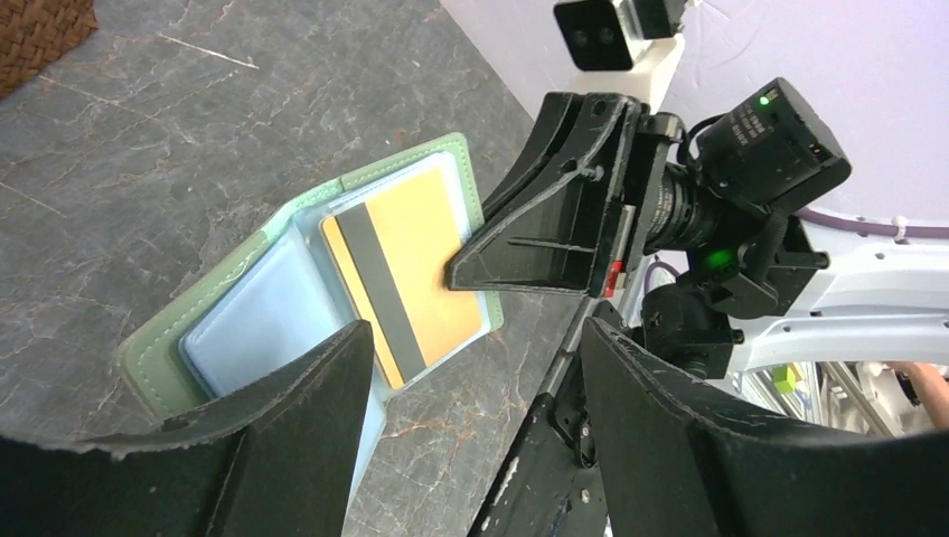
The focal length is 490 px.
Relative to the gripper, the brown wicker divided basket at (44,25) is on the left.
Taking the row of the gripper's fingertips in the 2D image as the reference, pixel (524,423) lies below it.
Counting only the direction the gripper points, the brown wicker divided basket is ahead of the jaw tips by 19 centimeters.
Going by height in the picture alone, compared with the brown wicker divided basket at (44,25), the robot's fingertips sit lower.
